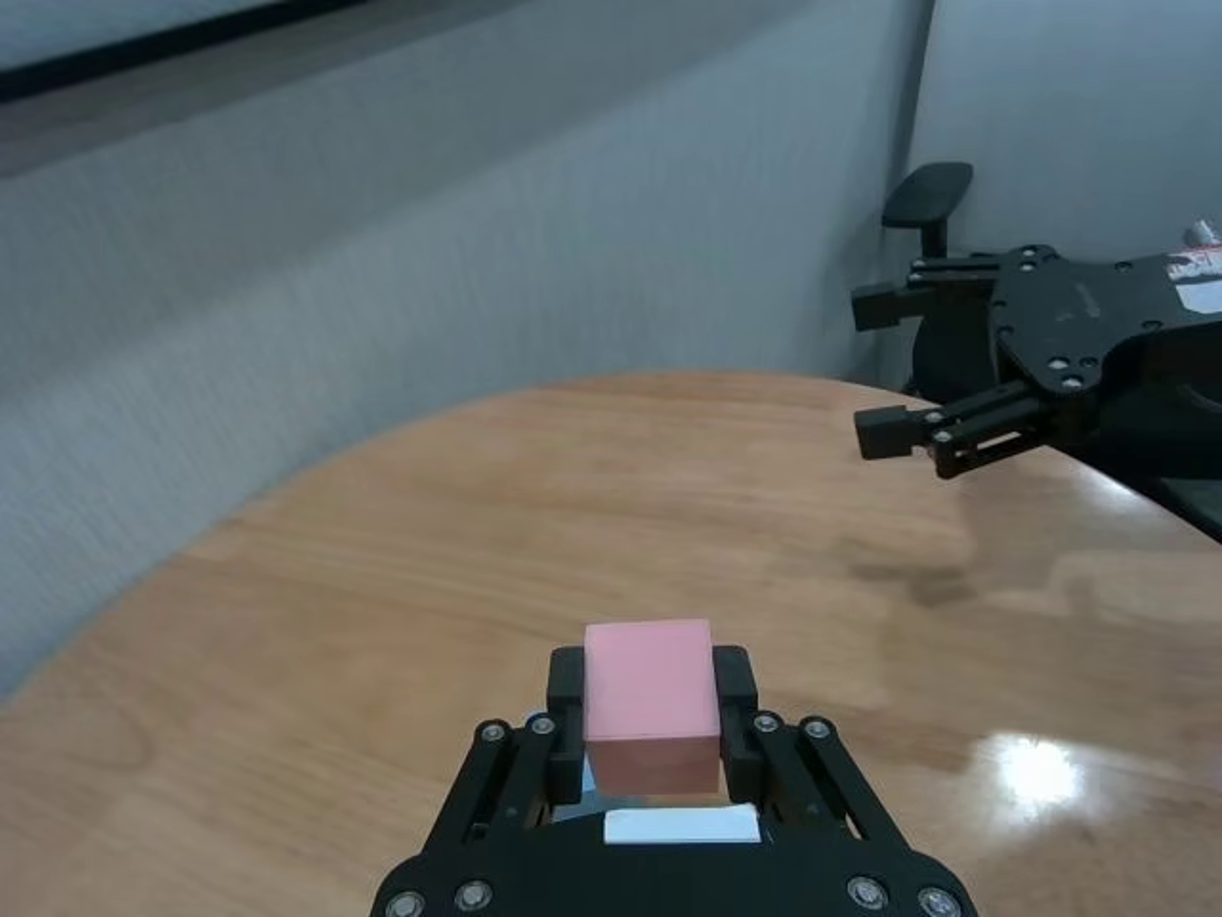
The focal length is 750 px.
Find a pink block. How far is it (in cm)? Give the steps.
Location: (652, 686)
Edge pixels: (652, 623), (652, 793)
Apparent size = 793 - 623 = 170 px
Physical size ≈ 3.9 cm
Distance = focal length * physical size / apparent size = 750 * 3.9 / 170 = 17.2 cm
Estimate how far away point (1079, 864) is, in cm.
23.3
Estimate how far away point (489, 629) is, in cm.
35.2
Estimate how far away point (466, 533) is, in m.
0.409
